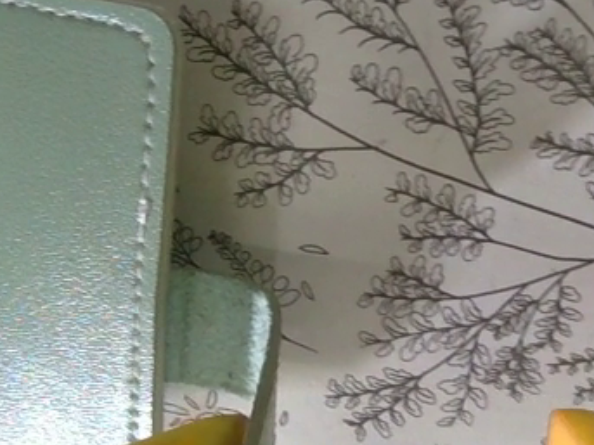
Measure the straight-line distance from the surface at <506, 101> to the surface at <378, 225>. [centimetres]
Roughly 3.0 cm in a straight line.
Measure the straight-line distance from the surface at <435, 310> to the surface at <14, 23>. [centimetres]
Roughly 8.2 cm in a straight line.
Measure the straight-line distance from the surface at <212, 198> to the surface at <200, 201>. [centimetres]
Roughly 0.2 cm in a straight line.
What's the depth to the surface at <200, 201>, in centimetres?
12.1 cm from the camera.
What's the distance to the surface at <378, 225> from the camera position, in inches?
It's about 4.6 in away.
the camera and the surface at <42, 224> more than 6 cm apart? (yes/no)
yes
